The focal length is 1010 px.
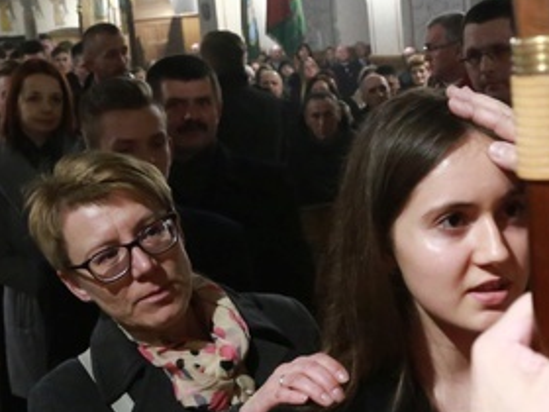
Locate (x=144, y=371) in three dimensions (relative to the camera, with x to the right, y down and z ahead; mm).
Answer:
(-255, 325, 1997)

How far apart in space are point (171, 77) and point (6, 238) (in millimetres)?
769

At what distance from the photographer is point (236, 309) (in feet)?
7.01

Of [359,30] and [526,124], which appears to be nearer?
[526,124]

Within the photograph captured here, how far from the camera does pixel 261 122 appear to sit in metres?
4.31

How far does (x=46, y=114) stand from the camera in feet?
11.7

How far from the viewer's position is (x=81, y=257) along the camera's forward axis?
81.6 inches

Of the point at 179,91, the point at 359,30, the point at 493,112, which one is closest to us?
the point at 493,112

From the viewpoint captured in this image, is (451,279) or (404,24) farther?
(404,24)

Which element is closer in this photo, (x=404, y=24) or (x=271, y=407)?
(x=271, y=407)

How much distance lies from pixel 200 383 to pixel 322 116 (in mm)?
2891

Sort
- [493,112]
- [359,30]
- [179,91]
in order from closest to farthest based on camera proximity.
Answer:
[493,112]
[179,91]
[359,30]

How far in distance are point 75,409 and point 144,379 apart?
0.14m

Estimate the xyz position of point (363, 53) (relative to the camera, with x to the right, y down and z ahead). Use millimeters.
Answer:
(975, -1655, 10959)

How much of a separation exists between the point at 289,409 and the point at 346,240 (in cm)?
32

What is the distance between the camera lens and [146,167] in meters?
2.17

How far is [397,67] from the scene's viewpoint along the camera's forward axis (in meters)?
11.0

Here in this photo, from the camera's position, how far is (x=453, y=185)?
1659 mm

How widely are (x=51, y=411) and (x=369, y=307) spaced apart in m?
0.67

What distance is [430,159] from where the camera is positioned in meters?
1.68

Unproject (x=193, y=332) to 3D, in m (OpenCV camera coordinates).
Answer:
(-0.17, 0.26, 2.09)

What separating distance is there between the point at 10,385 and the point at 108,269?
167 centimetres

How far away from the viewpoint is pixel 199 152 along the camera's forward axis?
10.7 feet
